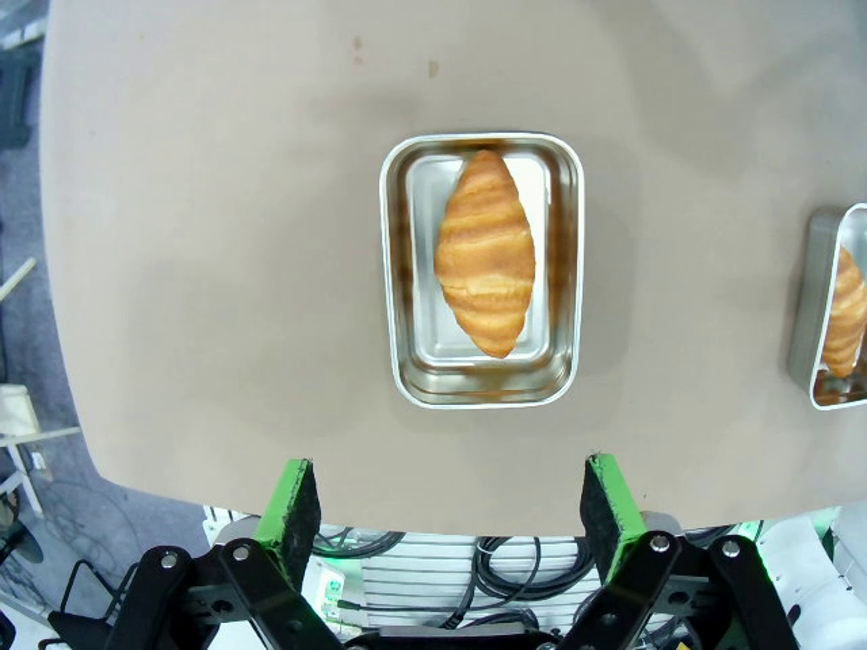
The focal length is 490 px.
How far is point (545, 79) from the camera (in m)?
0.31
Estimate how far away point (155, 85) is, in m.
0.32
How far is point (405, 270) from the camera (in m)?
0.35
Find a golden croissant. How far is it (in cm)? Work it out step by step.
Location: (485, 260)
Edges: (472, 339), (502, 160)
Apparent size = √((502 - 472)² + (339 - 160)²) = 181 px
Physical size ≈ 12.6 cm
Distance = focal length · physical size / apparent size = 490 · 12.6 / 181 = 34.1 cm
